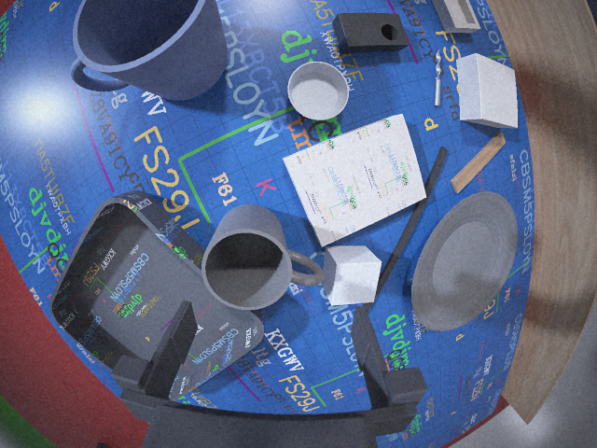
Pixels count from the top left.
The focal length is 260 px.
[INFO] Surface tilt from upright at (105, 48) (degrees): 0
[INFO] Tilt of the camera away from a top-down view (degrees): 19
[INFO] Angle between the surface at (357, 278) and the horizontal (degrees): 0
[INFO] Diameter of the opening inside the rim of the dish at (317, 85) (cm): 5.4
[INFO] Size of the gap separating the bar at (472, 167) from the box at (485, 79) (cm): 0.6
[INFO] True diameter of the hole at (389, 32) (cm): 1.9
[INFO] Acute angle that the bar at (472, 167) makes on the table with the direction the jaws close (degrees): 40
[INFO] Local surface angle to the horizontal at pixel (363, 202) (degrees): 0
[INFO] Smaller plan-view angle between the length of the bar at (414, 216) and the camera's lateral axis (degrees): 66
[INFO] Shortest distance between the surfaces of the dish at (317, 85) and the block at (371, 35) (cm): 2.6
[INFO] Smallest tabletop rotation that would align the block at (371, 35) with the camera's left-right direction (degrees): 13
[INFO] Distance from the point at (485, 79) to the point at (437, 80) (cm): 6.0
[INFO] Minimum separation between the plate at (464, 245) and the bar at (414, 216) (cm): 2.1
